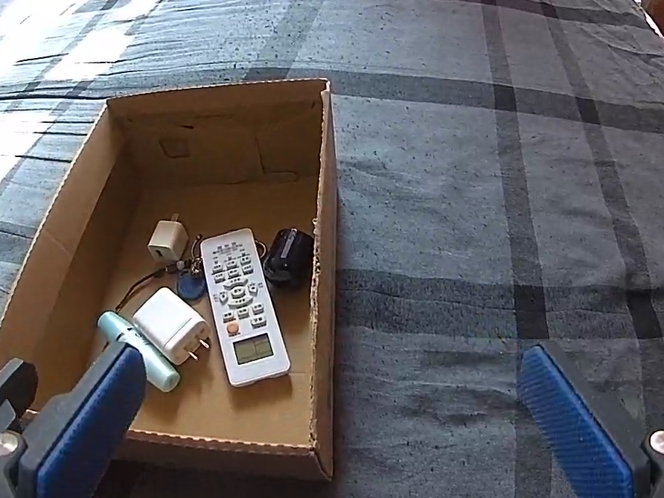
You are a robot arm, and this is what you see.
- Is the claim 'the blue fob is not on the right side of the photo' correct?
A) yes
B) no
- A)
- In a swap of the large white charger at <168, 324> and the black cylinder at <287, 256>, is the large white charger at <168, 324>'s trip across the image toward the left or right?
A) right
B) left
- A)
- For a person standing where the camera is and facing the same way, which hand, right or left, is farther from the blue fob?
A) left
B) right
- B)
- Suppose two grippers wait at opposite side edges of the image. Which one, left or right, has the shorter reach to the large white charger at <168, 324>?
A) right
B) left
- B)
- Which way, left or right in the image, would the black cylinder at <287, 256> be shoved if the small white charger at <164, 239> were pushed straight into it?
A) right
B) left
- A)
